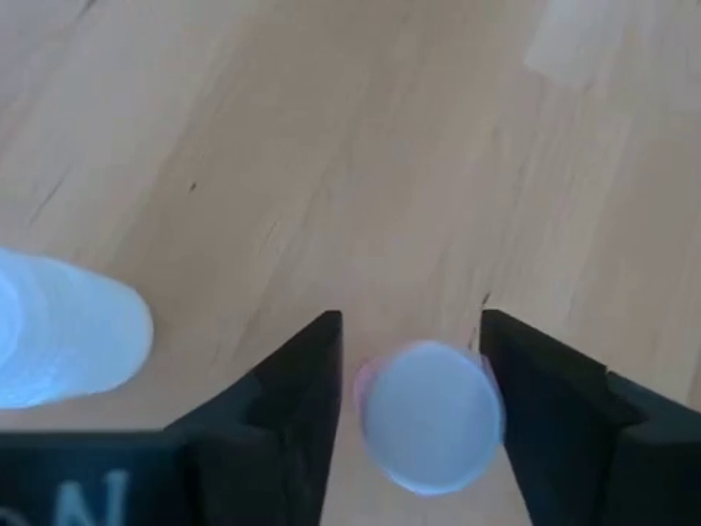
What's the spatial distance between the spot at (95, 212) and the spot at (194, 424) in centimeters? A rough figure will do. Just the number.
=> 12
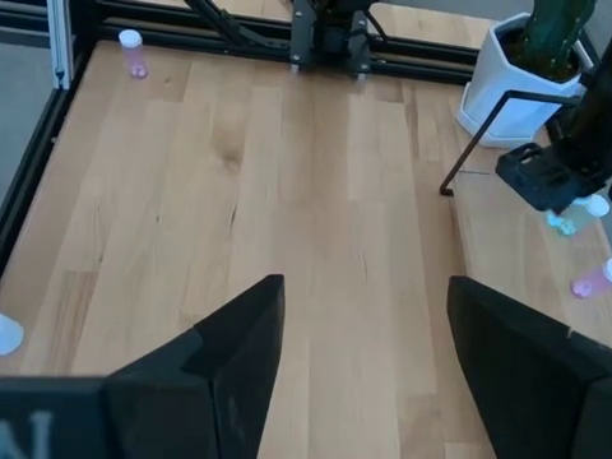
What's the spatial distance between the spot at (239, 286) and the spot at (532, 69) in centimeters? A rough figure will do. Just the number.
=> 47
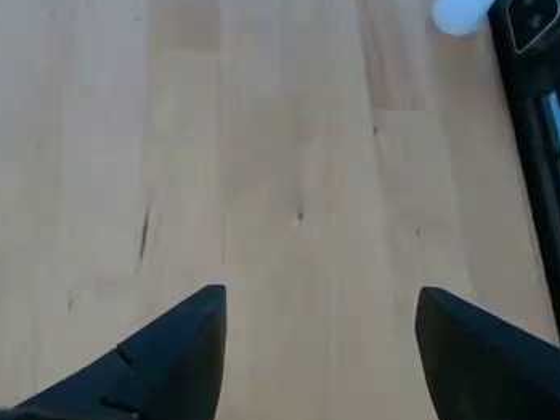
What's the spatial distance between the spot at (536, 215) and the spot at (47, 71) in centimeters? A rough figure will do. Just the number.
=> 31
